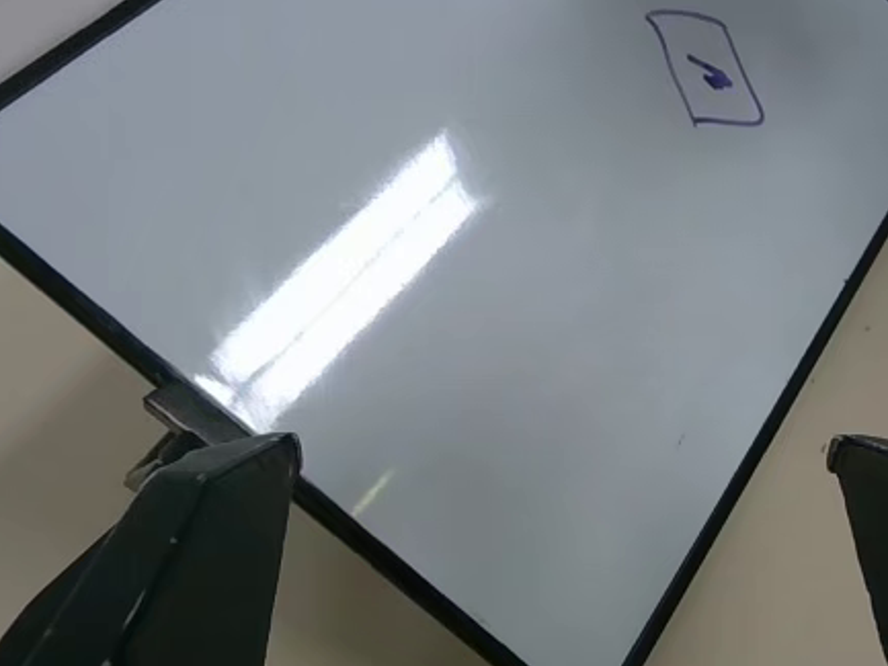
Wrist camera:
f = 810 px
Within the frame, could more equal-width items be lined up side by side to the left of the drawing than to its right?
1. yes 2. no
1
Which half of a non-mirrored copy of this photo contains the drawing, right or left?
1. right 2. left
1
